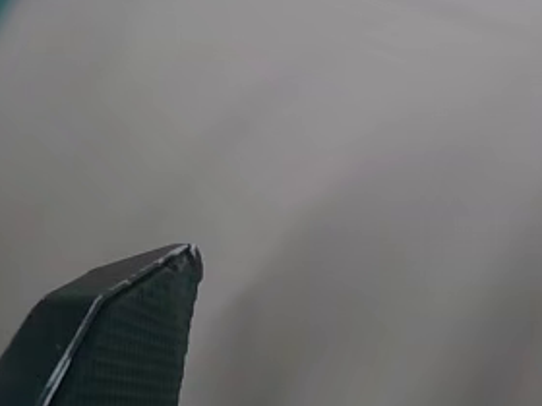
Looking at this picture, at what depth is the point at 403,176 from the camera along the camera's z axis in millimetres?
138

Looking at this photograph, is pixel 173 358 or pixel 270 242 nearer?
pixel 173 358

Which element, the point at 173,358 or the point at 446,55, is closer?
the point at 173,358

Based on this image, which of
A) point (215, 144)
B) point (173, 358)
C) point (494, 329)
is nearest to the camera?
point (173, 358)

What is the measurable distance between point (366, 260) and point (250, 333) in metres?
0.023

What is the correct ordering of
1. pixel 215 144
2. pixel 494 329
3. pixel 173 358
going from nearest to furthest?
1. pixel 173 358
2. pixel 494 329
3. pixel 215 144

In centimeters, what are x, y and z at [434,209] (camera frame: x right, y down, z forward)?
(2.9, 0.1, 13.2)

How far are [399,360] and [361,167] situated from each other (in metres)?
0.040

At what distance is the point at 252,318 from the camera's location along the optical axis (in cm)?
12.4

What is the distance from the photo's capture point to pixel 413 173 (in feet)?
0.453

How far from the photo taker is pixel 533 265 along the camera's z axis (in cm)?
12.2

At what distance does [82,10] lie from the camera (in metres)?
0.183

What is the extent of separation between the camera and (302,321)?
0.122m

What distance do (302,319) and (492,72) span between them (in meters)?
0.066

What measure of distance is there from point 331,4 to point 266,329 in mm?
82

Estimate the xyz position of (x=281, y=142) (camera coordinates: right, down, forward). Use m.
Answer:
(0.002, -0.012, 0.148)

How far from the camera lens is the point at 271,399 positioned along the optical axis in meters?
0.114

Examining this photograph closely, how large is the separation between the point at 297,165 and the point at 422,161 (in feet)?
0.077

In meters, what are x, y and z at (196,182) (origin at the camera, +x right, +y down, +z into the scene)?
(-0.013, -0.004, 0.145)

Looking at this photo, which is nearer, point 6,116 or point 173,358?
point 173,358

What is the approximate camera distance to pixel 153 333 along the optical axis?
3.50 inches

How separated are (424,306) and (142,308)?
5.2cm

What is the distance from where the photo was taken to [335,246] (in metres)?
0.131
